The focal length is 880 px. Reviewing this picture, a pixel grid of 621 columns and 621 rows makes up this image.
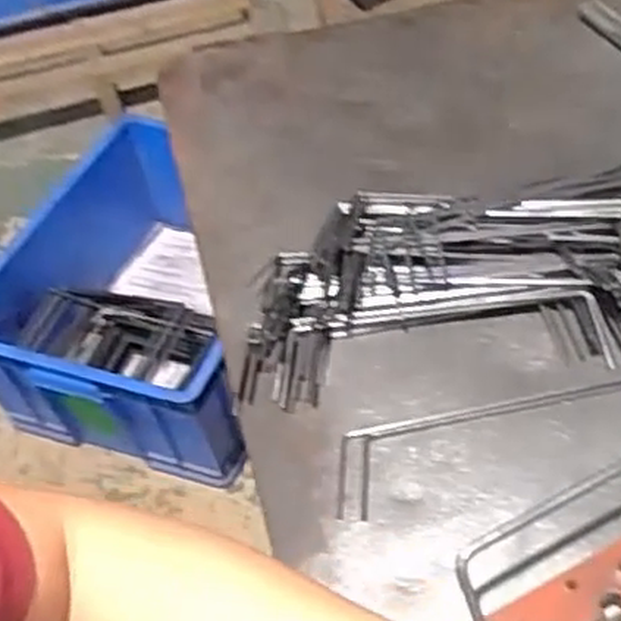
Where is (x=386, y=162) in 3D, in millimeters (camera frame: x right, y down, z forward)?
(61, -110, 691)

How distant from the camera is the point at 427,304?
578mm

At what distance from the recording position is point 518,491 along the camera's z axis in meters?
0.478

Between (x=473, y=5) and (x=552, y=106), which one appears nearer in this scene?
(x=552, y=106)

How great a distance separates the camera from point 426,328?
57.2 cm

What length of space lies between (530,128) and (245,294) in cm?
26.3

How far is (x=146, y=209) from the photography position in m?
1.691

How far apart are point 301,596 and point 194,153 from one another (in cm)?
45.3

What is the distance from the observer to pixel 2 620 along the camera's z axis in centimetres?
30.7

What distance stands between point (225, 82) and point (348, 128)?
127 millimetres

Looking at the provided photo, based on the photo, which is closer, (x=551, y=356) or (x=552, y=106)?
(x=551, y=356)

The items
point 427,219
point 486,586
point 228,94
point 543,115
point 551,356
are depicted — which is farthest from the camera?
point 228,94

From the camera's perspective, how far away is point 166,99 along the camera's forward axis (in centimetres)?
77.7

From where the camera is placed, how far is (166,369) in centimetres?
152.9

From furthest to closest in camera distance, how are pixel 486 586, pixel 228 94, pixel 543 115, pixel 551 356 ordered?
pixel 228 94
pixel 543 115
pixel 551 356
pixel 486 586

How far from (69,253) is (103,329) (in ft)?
0.589

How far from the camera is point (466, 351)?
55.6cm

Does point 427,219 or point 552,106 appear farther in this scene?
point 552,106

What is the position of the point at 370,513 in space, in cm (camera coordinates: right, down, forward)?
(3.4, 11.6, 49.3)

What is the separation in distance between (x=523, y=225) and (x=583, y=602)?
271 mm

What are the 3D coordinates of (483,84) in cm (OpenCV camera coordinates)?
(14.4, -18.1, 73.8)

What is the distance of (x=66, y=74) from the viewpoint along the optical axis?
6.592ft

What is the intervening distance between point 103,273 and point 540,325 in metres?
1.254
